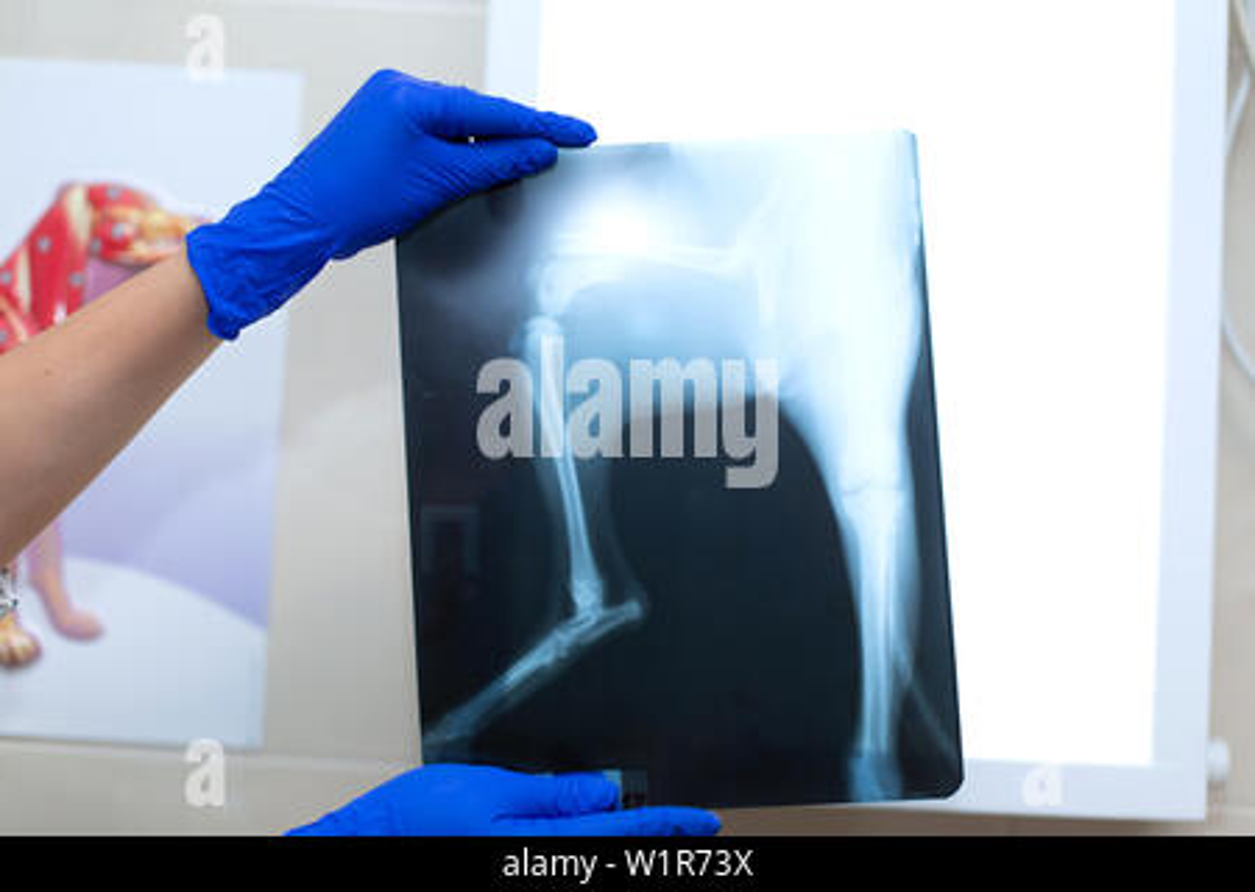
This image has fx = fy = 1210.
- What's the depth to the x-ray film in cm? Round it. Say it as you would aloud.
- Fifty-four centimetres
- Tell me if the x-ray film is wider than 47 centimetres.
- No
